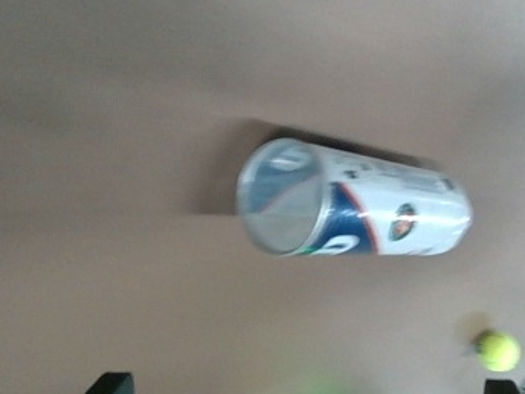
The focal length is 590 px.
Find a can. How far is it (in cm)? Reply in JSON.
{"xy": [309, 199], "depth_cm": 36.9}
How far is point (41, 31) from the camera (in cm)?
25.6
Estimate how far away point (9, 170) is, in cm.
28.4
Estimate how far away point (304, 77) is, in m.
0.378
